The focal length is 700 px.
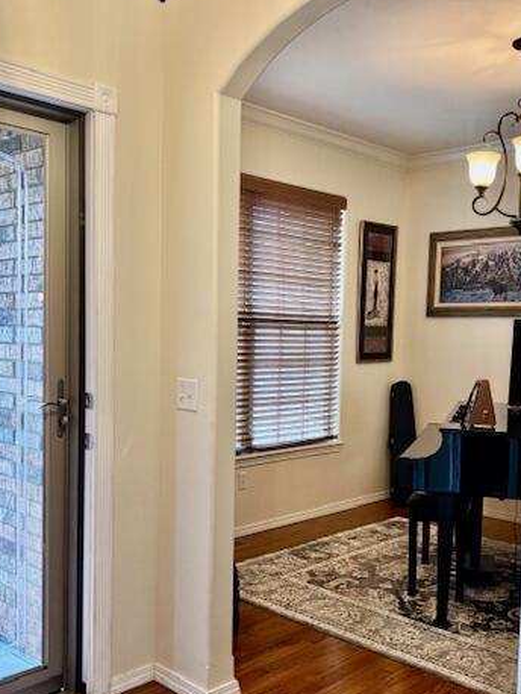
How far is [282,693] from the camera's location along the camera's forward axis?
265 cm

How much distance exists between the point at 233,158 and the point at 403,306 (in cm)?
350

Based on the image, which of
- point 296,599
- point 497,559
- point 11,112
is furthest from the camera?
point 497,559

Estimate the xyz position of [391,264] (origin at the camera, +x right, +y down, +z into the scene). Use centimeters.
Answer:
(106, -66, 566)

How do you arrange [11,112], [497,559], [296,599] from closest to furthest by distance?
[11,112] → [296,599] → [497,559]

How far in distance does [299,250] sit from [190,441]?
2.62 metres

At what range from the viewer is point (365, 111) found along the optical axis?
15.0 feet

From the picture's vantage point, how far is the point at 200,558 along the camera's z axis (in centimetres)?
256

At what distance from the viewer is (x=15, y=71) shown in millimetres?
2338

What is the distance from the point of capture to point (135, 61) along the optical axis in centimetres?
267

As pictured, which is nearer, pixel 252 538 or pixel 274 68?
pixel 274 68

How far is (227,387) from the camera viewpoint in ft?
8.42

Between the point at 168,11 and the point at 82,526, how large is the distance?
1949 millimetres

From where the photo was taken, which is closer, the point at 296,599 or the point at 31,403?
the point at 31,403

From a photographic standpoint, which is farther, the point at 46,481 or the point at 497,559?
the point at 497,559

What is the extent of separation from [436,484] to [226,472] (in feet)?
3.63

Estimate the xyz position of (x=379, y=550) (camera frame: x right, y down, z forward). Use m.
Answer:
(0.75, 1.29, 4.32)

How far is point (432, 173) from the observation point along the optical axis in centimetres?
561

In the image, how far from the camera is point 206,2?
2573 mm

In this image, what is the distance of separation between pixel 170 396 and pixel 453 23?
213 centimetres

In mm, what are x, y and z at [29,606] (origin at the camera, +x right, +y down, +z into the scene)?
(-853, 961, 2573)

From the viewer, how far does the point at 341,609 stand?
3.42 m

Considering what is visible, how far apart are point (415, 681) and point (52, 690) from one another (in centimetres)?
142
